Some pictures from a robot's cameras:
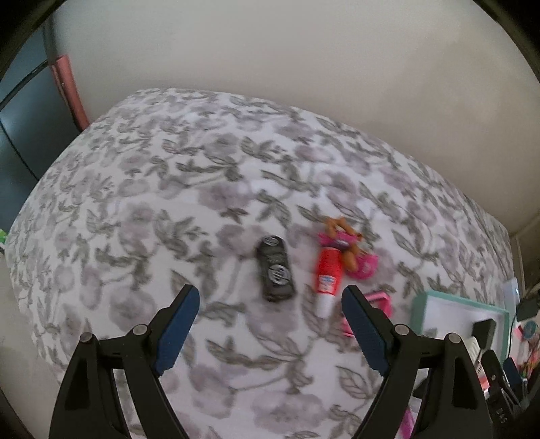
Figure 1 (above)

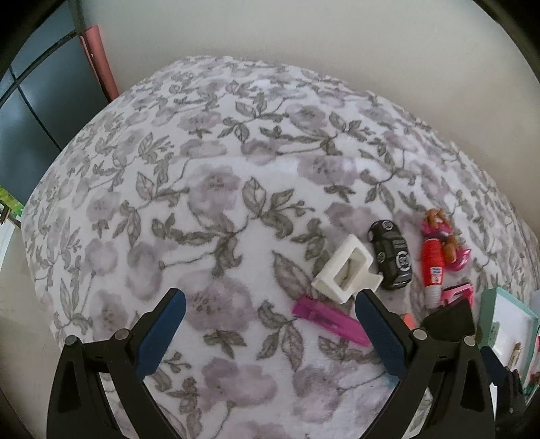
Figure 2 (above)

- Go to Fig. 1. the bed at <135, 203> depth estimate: 25.4 centimetres.
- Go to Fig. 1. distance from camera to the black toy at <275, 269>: 19.9 centimetres.
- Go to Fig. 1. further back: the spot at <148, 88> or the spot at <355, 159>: The spot at <148, 88>.
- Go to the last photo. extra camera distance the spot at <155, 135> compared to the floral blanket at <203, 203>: 5.4 centimetres.
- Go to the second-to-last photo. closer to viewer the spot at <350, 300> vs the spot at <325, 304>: The spot at <350, 300>.
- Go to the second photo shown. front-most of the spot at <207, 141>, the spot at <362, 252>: The spot at <362, 252>.
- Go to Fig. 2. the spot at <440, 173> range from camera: 23.7 centimetres.
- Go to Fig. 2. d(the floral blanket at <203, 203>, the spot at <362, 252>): 16.5 centimetres.
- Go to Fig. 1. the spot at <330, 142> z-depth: 33.9 centimetres.
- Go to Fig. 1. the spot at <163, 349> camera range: 6.3 centimetres.
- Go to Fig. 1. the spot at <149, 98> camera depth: 43.2 centimetres.
